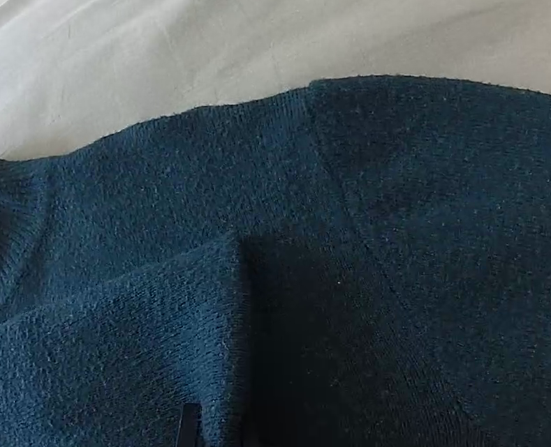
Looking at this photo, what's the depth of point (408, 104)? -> 154 millimetres
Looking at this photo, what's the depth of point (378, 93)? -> 159 millimetres
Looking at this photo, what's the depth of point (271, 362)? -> 123 millimetres
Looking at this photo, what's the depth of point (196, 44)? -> 199 millimetres
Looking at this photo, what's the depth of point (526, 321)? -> 116 millimetres
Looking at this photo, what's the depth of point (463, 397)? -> 112 millimetres
